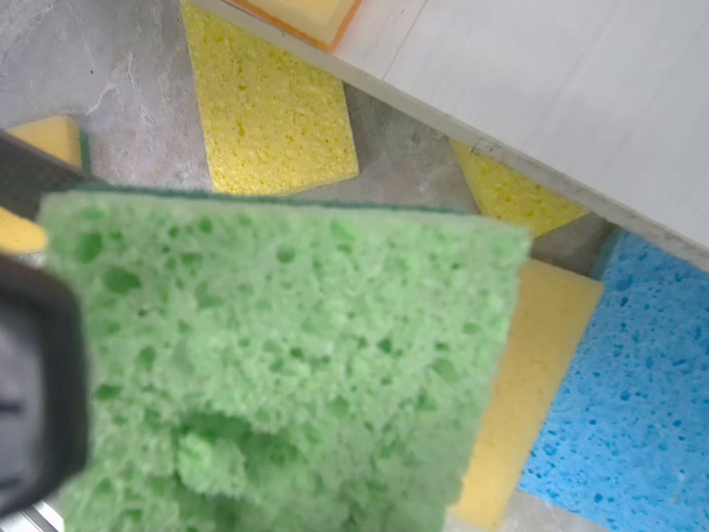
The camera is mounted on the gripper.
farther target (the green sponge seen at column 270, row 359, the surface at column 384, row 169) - The surface at column 384, row 169.
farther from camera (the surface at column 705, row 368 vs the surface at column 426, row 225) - The surface at column 705, row 368.
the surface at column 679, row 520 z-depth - 218 millimeters.
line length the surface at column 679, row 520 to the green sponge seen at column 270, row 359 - 237 millimeters.
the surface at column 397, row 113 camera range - 247 millimeters.
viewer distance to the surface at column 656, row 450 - 220 millimeters.
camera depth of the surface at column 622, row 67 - 180 millimeters.
